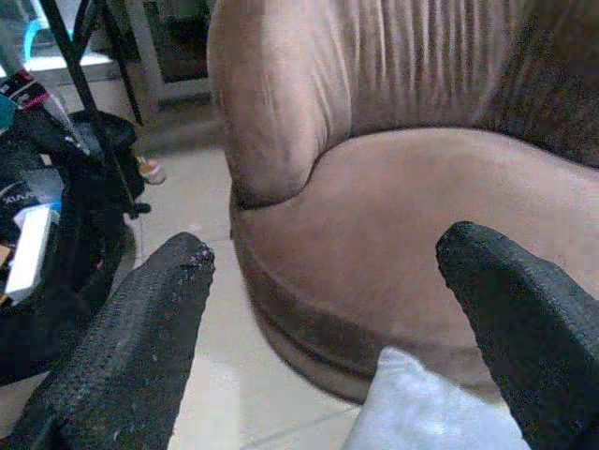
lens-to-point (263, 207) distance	0.685 metres
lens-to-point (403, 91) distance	0.819 metres
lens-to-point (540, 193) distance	0.674 metres
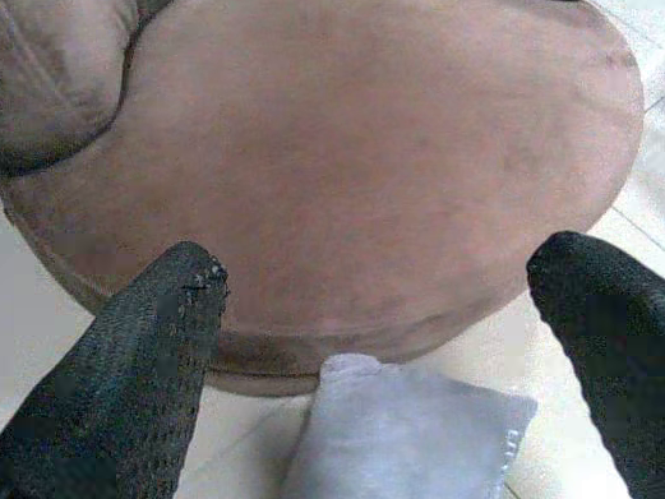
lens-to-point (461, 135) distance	0.527 metres
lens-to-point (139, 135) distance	0.514 metres
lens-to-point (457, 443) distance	0.539 metres
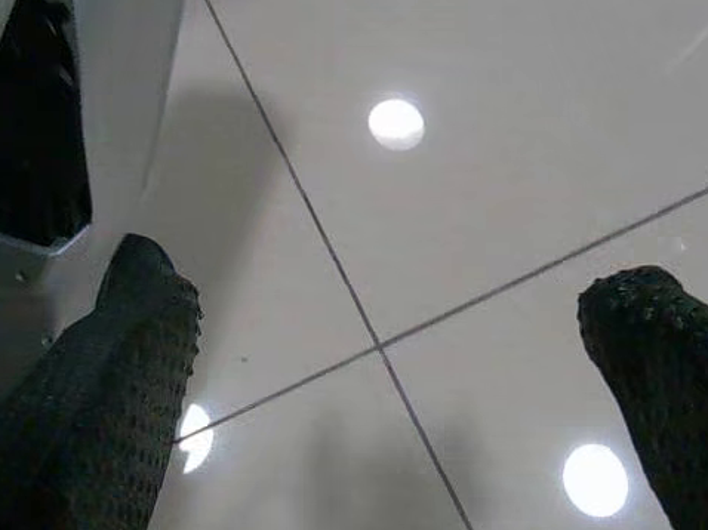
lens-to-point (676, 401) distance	0.078 metres
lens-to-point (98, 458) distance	0.065 metres
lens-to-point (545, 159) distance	0.543 metres
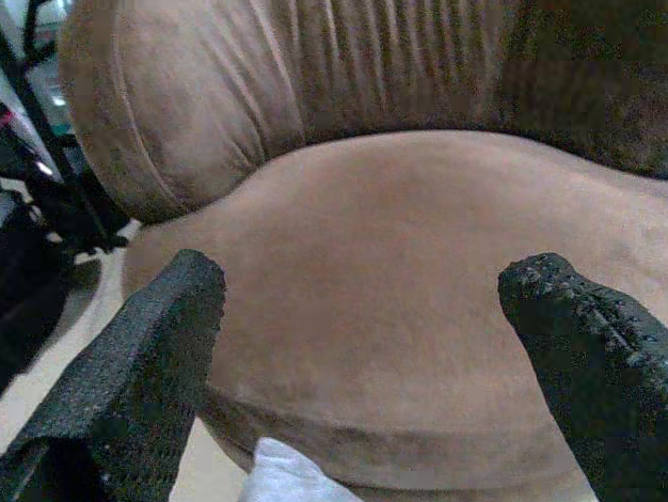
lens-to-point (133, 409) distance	0.062 metres
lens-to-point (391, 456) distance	0.410 metres
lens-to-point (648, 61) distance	0.535 metres
